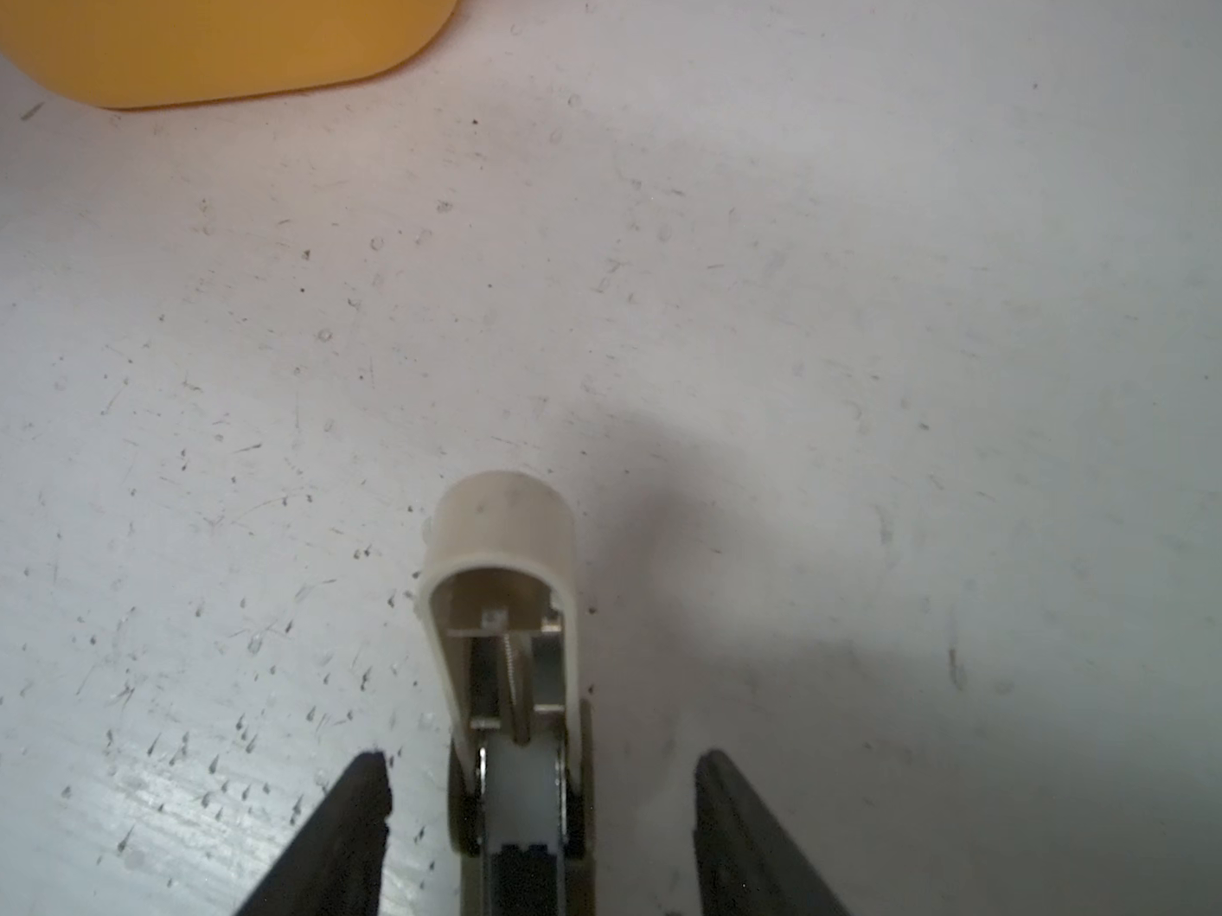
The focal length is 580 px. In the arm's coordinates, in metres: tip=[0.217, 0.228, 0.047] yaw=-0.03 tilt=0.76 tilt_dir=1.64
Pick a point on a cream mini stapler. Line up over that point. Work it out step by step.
Cream mini stapler: pixel (503, 622)
Spot straight below the gripper: (542, 760)
Gap right in the picture ≈ -0.003 m
Gap up in the picture ≈ 0.023 m
Picture right, in the arm's axes = (cos(yaw), sin(yaw)) = (cos(-0.03), sin(-0.03)) = (1.000, -0.030)
Picture up, in the arm's axes = (-sin(yaw), cos(yaw)) = (0.030, 1.000)
Move = gap right × picture right + gap up × picture up = -0.003 × (1.000, -0.030) + 0.023 × (0.030, 1.000) = (-0.002, 0.023) m
New position = tip + move = (0.217, 0.228) + (-0.002, 0.023) = (0.215, 0.251) m
Distance to move = √((-0.002)² + 0.023²) = 0.023 m
Lined up already (within 0.02 m)? 0.023 ≥ 0.02, so no
